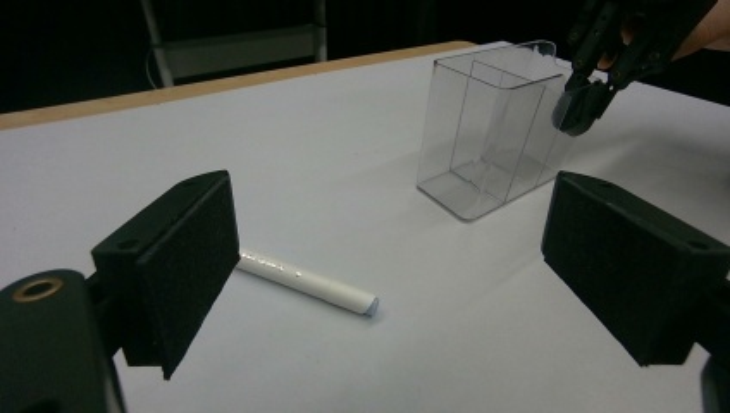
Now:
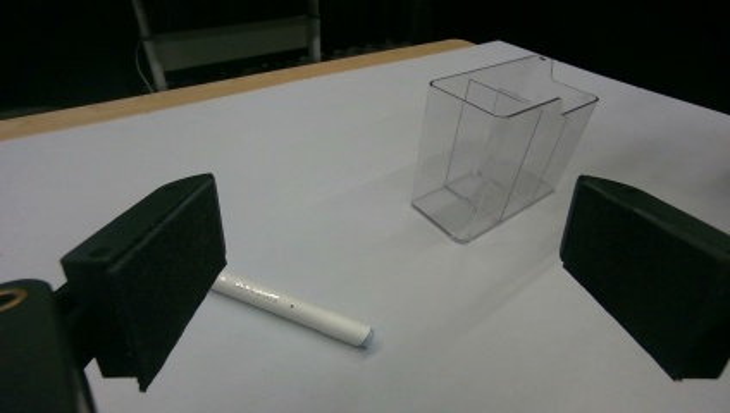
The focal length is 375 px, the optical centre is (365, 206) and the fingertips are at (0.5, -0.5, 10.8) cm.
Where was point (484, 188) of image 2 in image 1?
[487, 172]
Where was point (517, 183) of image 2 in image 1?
[519, 168]
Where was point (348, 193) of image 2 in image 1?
[354, 177]
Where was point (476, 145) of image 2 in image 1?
[478, 135]
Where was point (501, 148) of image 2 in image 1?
[502, 137]
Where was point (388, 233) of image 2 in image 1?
[393, 213]
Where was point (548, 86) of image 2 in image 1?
[551, 70]
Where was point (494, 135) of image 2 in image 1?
[496, 122]
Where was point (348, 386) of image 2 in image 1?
[353, 351]
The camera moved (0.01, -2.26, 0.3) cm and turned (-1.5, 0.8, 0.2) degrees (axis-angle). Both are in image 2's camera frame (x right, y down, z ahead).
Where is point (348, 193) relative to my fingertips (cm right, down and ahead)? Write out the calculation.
Match in image 1: (354, 177)
Lens distortion: small
Corrected for the turn = (354, 177) rotated by (1.5, -0.8, -0.2) degrees = (349, 167)
Parallax in y = 167 - 193 = -26 px
Pixels from centre = 167 - 206 = -39 px
Depth = (focal length * move down - pixels from centre * move ahead) / parallax = (375 * (-2.26) - (-39) * 0.3) / (-26) = (-847.5 - (-11.7)) / (-26) = -835.8 / (-26) = 32.1 cm
Right of the camera = (x - centre x) * depth / focal length = (348 - 365) * 32.1 / 375 = -1.5 cm
Down from the camera = (y - centre y) * depth / focal length = (193 - 206) * 32.1 / 375 = -1.1 cm
From the fingertips = (right, down, depth) - fingertips = (-1.5, -1.1, 32.1) - (0.5, -0.5, 10.8) = (-2.0, -0.6, 21.3) cm
Between the fingers? no
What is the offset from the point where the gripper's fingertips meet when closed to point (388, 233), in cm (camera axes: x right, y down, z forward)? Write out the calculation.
Match in image 1: (393, 213)
Lens distortion: small
Corrected for the turn = (393, 213) rotated by (1.5, -0.8, -0.2) degrees = (388, 203)
Parallax in y = 203 - 233 = -30 px
Pixels from centre = 203 - 206 = -3 px
Depth = (focal length * move down - pixels from centre * move ahead) / parallax = (375 * (-2.26) - (-3) * 0.3) / (-30) = (-847.5 - (-0.9)) / (-30) = -846.6 / (-30) = 28.2 cm
Right of the camera = (x - centre x) * depth / focal length = (388 - 365) * 28.2 / 375 = 1.7 cm
Down from the camera = (y - centre y) * depth / focal length = (233 - 206) * 28.2 / 375 = 2.0 cm
From the fingertips = (right, down, depth) - fingertips = (1.7, 2.0, 28.2) - (0.5, -0.5, 10.8) = (1.2, 2.5, 17.4) cm
Between the fingers? no
